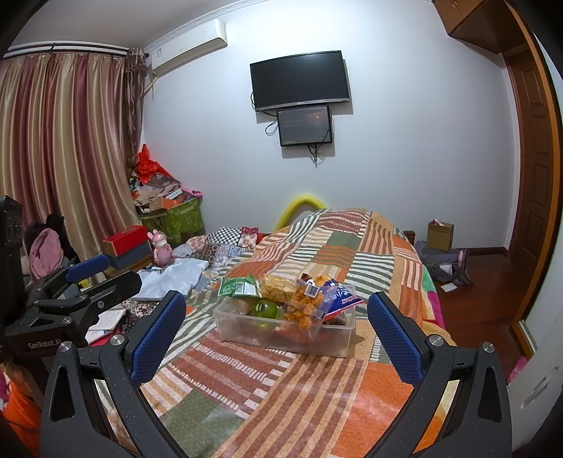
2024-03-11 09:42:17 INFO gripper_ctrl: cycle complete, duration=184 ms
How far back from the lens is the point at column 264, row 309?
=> ~36 cm
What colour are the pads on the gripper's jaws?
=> The pads are blue.
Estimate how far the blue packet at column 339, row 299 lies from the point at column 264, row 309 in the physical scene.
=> ~13 cm
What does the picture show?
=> A gripper with blue-padded jaws faces a clear plastic bin of packaged items on a patchwork-patterned bed in a bedroom.
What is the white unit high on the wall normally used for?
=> Cooling the room's air.
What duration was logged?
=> The logged duration was 184 ms.
